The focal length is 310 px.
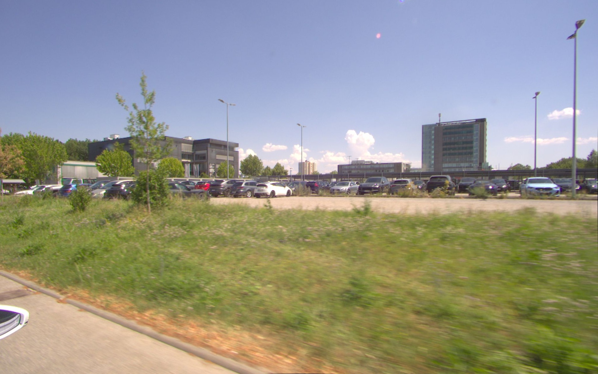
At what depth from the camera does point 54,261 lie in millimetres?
6006

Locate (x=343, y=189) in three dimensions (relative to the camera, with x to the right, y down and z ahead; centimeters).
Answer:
(410, -32, 2856)

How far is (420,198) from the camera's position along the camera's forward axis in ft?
75.6

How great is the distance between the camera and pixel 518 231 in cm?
593

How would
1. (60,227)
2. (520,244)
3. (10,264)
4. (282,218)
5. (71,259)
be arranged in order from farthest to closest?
(60,227) → (282,218) → (10,264) → (71,259) → (520,244)

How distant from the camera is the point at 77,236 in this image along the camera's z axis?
28.2 feet

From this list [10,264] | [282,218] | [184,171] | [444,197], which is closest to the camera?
[10,264]

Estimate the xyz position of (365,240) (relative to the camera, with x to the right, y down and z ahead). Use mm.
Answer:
(1456, 1003, 6734)

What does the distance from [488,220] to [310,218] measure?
443 cm

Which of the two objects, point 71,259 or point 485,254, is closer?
point 485,254

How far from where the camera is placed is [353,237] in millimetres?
6845

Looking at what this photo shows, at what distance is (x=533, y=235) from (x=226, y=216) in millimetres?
8080

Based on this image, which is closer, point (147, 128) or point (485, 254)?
point (485, 254)

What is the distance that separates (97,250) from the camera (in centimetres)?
608

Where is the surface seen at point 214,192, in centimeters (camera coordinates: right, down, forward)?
(-783, -6, 2833)

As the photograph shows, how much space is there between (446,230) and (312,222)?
126 inches

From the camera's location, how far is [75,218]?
11.8 m

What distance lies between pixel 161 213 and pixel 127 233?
2.14 m

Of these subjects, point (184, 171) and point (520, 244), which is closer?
point (520, 244)

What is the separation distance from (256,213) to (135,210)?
3.94 metres

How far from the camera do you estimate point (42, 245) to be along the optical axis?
23.6 feet

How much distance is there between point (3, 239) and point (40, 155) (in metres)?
50.7

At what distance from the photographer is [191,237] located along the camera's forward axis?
757cm
